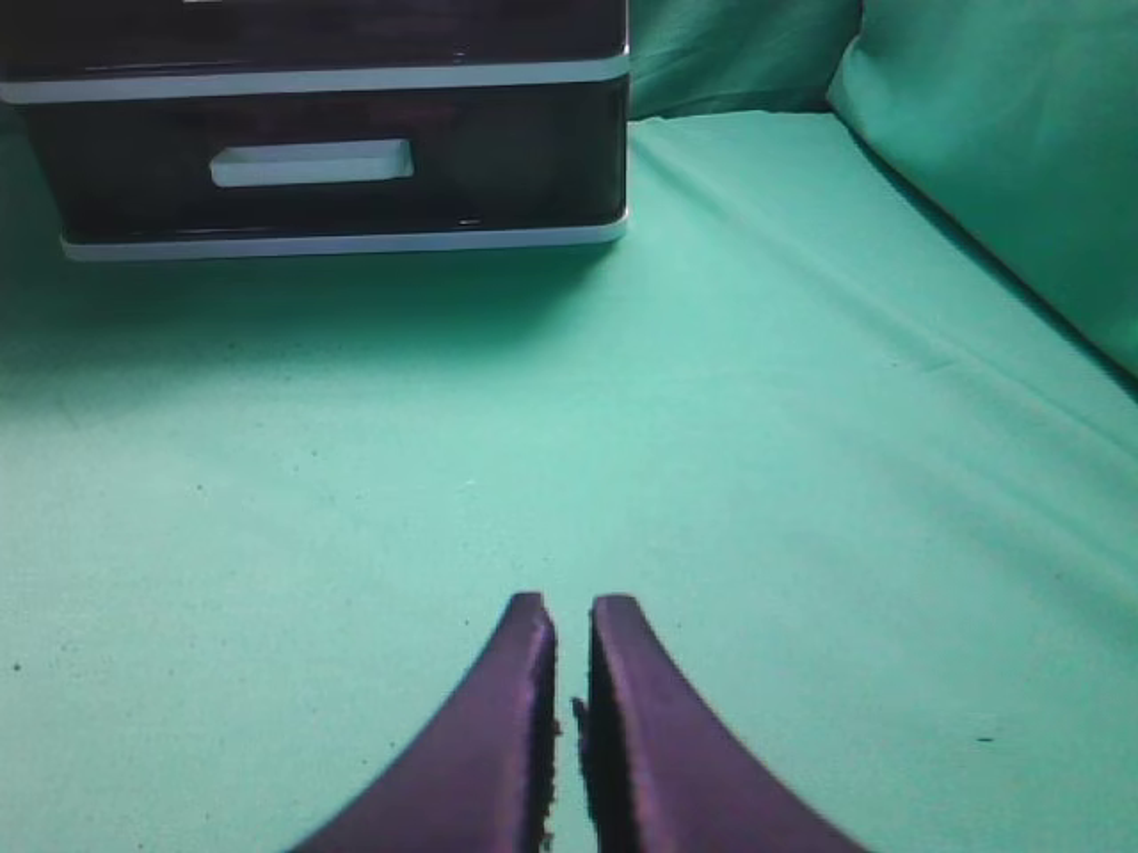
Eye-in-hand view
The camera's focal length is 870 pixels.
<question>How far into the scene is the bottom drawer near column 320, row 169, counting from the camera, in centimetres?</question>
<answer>43.9 cm</answer>
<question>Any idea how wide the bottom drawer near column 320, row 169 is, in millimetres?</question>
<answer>83 mm</answer>
